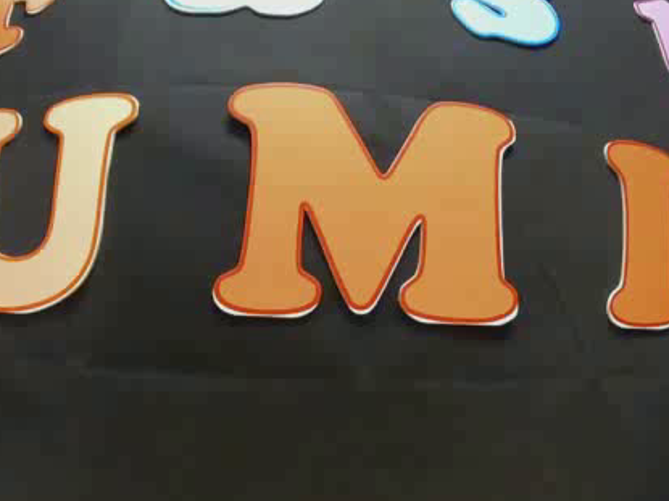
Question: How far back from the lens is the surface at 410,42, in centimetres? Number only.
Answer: 66.4

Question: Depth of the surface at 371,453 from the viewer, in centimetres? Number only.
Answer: 56.8

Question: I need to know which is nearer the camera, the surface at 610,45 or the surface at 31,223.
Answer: surface at 31,223

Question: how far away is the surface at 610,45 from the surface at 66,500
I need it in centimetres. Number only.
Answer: 107.2

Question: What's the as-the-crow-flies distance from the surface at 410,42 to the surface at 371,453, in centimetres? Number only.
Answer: 61.2

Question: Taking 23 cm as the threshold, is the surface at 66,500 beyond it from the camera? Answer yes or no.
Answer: yes

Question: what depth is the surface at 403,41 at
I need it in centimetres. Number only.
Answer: 66.3

